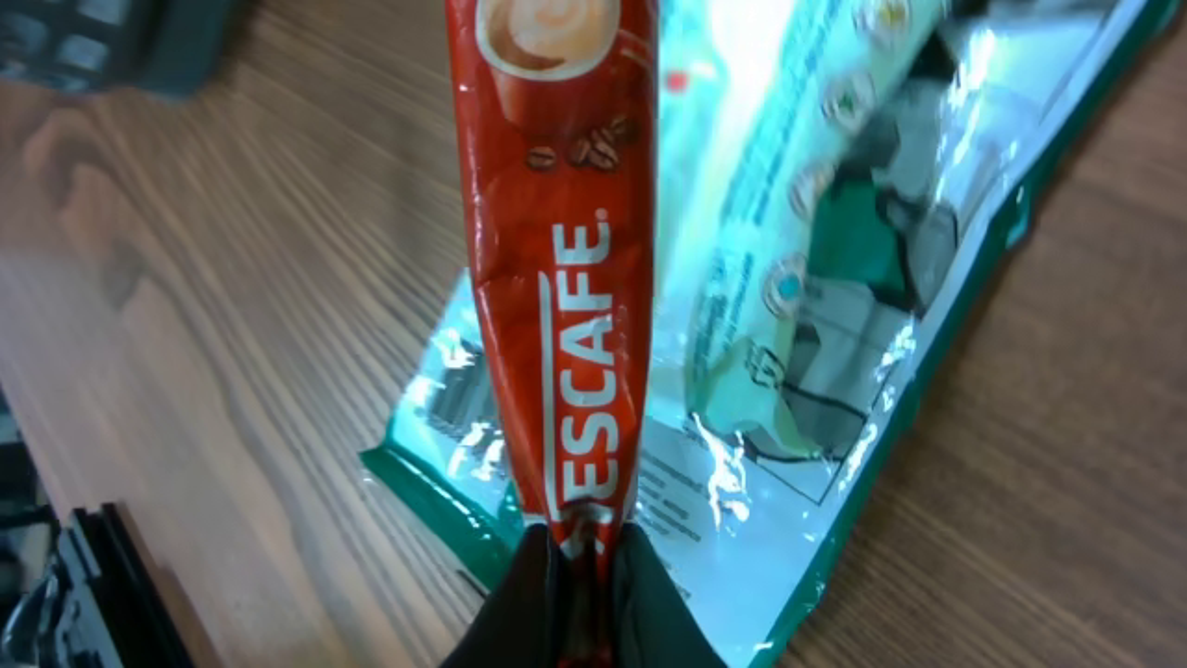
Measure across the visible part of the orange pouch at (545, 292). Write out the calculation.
Physical size ≈ 2.4 cm
Opposite edges: (475, 292), (651, 292)
Size in the image = 651 - 475 = 176 px
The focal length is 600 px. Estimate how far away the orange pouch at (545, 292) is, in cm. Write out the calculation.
Distance from the camera = focal length · physical size / size in the image = 600 · 2.4 / 176 = 8.2 cm
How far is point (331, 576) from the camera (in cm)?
24.2
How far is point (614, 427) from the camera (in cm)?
8.2
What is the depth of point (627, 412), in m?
0.083
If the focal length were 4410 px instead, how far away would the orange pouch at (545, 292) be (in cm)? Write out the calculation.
Distance from the camera = focal length · physical size / size in the image = 4410 · 2.4 / 176 = 60.1 cm
